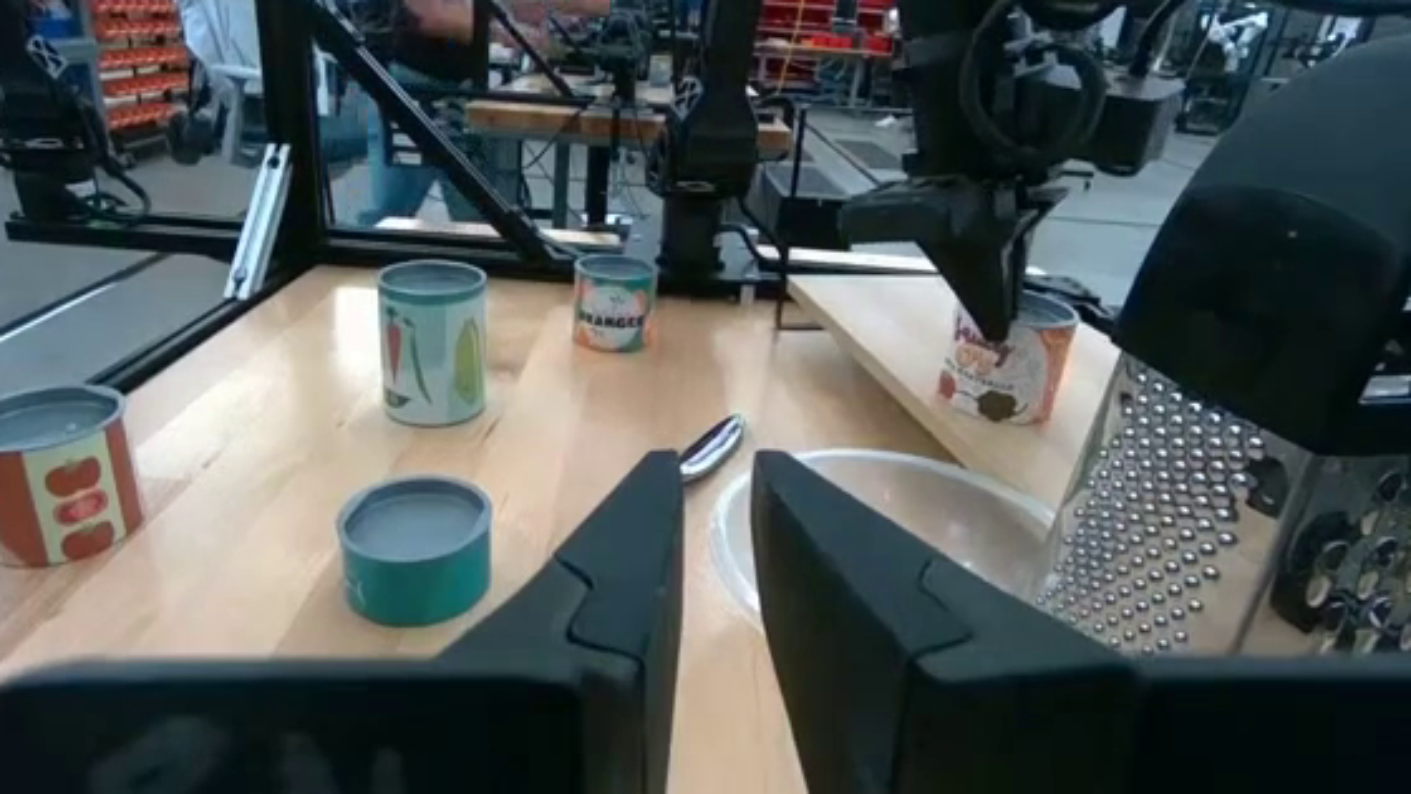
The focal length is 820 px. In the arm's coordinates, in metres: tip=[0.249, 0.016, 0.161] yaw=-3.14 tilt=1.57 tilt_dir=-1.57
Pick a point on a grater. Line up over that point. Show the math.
Grater: pixel (1251, 538)
Going straight down, the gripper lands: below the image
Offset right in the image ≈ 0.119 m
Offset up in the image ≈ 0.051 m
Image right, in the arm's axes = (cos(yaw), sin(yaw)) = (cos(-3.14), sin(-3.14)) = (-1.000, -0.002)
Image up, in the arm's axes = (-sin(yaw), cos(yaw)) = (0.002, -1.000)
Move = offset right * image right + offset up * image up = 0.119 * (-1.000, -0.002) + 0.051 * (0.002, -1.000) = (-0.119, -0.051) m
Goal = tip + move = (0.249, 0.016) + (-0.119, -0.051) = (0.130, -0.035) m
Length of the move = sqrt((-0.119)^2 + (-0.051)^2) = 0.129 m
Already lined up (within 0.02 m)? 0.129 >= 0.02, so no
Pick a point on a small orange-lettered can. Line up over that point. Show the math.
Small orange-lettered can: pixel (41, 444)
Going straight down, the gripper lands: below the image
Offset right in the image ≈ -0.256 m
Offset up in the image ≈ 0.203 m
Image right, in the arm's axes = (cos(yaw), sin(yaw)) = (cos(-3.14), sin(-3.14)) = (-1.000, -0.002)
Image up, in the arm's axes = (-sin(yaw), cos(yaw)) = (0.002, -1.000)
Move = offset right * image right + offset up * image up = -0.256 * (-1.000, -0.002) + 0.203 * (0.002, -1.000) = (0.256, -0.202) m
Goal = tip + move = (0.249, 0.016) + (0.256, -0.202) = (0.505, -0.186) m
Length of the move = sqrt(0.256^2 + (-0.202)^2) = 0.326 m
Already lined up (within 0.02 m)? 0.326 >= 0.02, so no
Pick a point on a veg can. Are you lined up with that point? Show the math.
Veg can: pixel (434, 288)
Going straight down, the gripper lands: below the image
Offset right in the image ≈ -0.137 m
Offset up in the image ≈ 0.390 m
Image right, in the arm's axes = (cos(yaw), sin(yaw)) = (cos(-3.14), sin(-3.14)) = (-1.000, -0.002)
Image up, in the arm's axes = (-sin(yaw), cos(yaw)) = (0.002, -1.000)
Move = offset right * image right + offset up * image up = -0.137 * (-1.000, -0.002) + 0.390 * (0.002, -1.000) = (0.138, -0.390) m
Goal = tip + move = (0.249, 0.016) + (0.138, -0.390) = (0.387, -0.374) m
Length of the move = sqrt(0.138^2 + (-0.390)^2) = 0.414 m
Lined up (within 0.02 m)? 0.414 >= 0.02, so no
